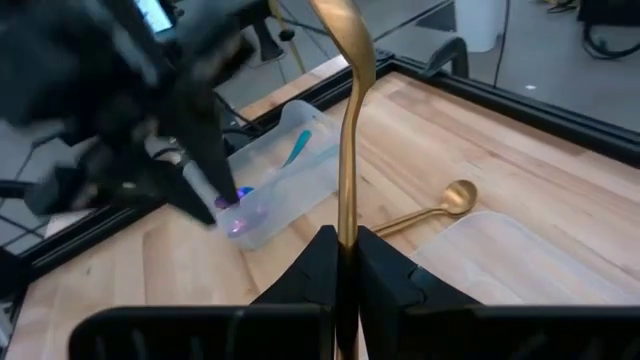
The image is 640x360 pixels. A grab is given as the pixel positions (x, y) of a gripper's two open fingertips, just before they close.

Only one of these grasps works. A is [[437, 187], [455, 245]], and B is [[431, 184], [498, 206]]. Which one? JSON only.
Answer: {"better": "B", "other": "slips"}

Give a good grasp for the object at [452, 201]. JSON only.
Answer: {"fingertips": [[443, 187], [481, 213]]}

